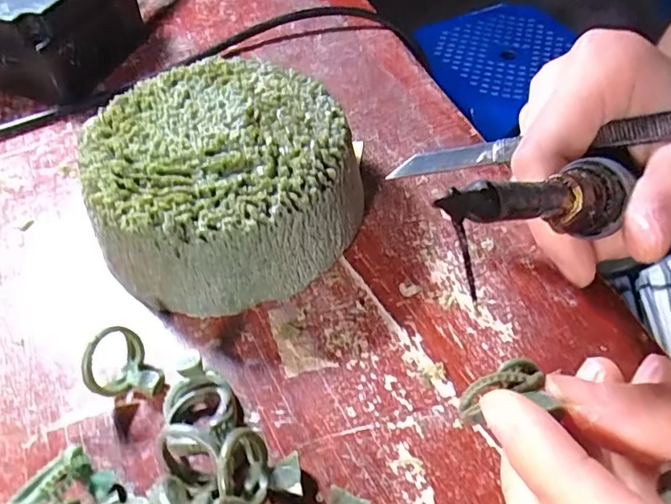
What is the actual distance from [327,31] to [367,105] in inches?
2.96

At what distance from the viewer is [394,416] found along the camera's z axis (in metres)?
0.17

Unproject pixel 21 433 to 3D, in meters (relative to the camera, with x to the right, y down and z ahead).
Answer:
(-0.104, 0.060, 0.176)

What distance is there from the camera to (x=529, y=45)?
808 millimetres

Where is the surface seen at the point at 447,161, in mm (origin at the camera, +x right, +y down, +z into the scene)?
(41, -33, 194)

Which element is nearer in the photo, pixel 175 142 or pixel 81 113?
pixel 175 142

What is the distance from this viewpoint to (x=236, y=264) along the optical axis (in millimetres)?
184

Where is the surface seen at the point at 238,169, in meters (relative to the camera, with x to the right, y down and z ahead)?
(-0.034, -0.029, 0.188)

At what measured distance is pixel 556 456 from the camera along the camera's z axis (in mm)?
104

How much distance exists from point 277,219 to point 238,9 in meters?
0.22

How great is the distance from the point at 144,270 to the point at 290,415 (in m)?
0.07

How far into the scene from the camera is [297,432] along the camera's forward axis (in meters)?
0.17

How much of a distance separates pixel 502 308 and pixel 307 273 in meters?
0.07

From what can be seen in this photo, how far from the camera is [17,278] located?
0.703ft

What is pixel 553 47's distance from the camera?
0.80m

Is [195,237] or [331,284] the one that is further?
[331,284]

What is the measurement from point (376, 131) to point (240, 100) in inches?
3.09

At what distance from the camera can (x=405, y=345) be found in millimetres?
190

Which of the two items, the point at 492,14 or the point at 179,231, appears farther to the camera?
the point at 492,14

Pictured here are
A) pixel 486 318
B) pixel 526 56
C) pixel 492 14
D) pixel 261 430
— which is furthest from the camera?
pixel 492 14

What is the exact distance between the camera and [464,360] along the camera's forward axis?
0.19 meters

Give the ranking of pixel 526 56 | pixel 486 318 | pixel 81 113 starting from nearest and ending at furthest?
pixel 486 318
pixel 81 113
pixel 526 56

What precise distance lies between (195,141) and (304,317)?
0.249ft
